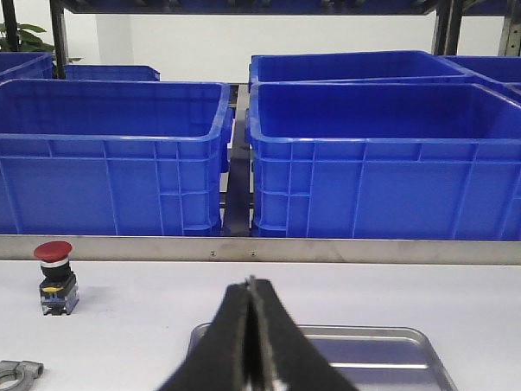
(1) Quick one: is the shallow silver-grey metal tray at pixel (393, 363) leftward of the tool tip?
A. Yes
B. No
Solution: B
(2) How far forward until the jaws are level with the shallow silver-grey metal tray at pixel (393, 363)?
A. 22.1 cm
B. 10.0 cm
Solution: A
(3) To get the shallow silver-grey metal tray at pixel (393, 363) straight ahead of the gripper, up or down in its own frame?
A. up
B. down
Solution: B
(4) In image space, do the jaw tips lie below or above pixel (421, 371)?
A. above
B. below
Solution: A
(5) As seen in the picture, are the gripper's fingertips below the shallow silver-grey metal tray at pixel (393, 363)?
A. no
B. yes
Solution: A
